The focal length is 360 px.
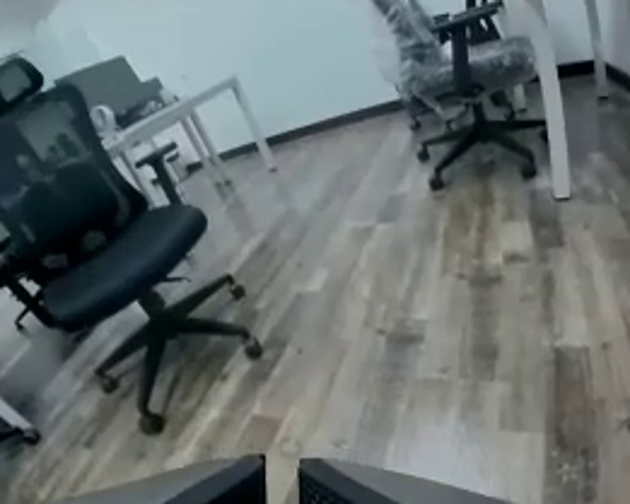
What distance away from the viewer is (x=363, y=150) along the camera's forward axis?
2367 mm

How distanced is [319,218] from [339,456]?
47.07 inches

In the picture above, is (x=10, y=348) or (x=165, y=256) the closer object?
(x=165, y=256)

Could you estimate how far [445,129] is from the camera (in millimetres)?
2133

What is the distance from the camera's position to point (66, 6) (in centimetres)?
302.9

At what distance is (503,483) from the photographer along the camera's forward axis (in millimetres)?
548

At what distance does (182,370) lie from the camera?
114.3 centimetres

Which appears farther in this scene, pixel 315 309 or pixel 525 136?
pixel 525 136

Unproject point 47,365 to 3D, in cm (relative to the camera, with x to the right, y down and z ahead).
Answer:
(-135.0, 56.2, 151.3)

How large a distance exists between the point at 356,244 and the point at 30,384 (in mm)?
1688

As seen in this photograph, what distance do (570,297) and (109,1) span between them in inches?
166.16

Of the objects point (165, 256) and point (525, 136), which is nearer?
point (165, 256)

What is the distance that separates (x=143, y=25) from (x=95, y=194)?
9.279 ft

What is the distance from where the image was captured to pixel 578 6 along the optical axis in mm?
1986

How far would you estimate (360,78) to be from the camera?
2.77m

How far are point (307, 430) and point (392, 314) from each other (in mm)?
408

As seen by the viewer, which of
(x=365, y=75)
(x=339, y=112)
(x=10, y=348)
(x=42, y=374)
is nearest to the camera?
(x=42, y=374)

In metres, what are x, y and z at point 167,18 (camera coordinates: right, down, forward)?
(-1.287, -2.154, 2.883)

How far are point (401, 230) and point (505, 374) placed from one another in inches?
29.42

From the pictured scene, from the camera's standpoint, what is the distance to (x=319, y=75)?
9.366 ft

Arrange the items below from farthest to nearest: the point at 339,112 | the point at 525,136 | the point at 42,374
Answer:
the point at 339,112, the point at 525,136, the point at 42,374

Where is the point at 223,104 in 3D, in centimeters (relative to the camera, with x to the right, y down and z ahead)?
(-86.5, -143.5, 335.8)

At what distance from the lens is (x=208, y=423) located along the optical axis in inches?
35.87
